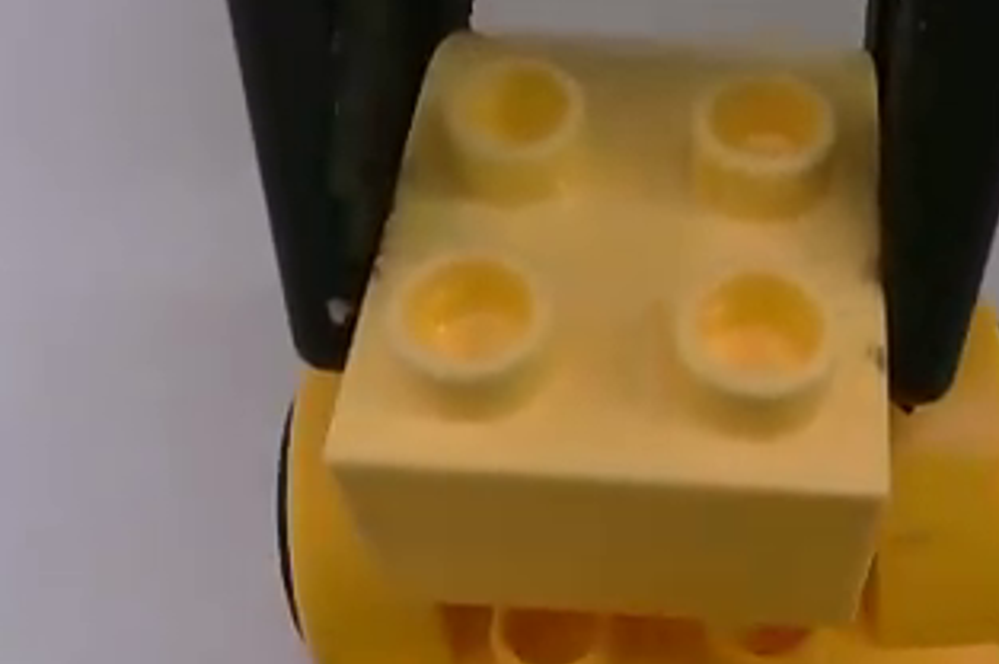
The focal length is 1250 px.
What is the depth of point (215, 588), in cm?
12.0
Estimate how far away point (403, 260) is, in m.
0.078
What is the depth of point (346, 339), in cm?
7.9
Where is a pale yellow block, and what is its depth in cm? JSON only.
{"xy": [582, 422], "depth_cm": 7.1}
